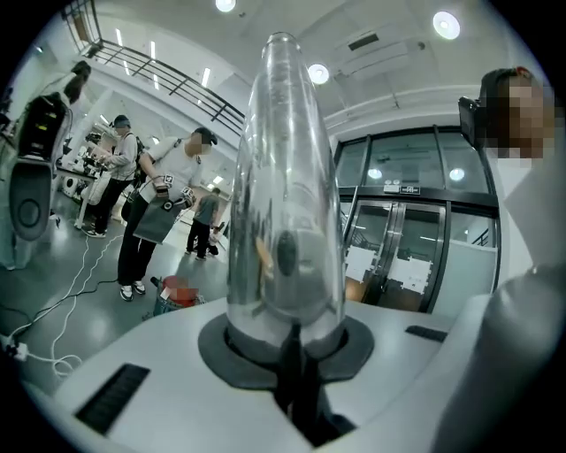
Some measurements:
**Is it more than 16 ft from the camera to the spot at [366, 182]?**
No

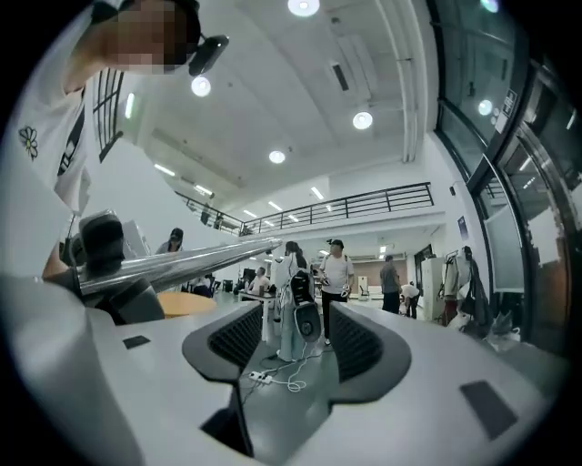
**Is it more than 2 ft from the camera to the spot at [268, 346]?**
Yes

